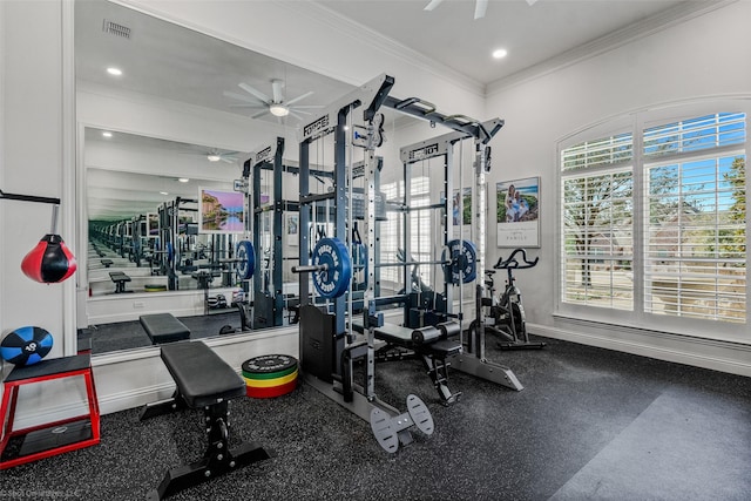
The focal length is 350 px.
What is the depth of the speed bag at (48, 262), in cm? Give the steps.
Edges: (27, 277), (63, 240)
Actual size ~ 29.2 cm
Size in the image = sqrt((63 - 27)**2 + (277 - 240)**2) = 52 px
Depth = focal length * actual size / size in the image = 350 * 29.2 / 52 = 196.5 cm
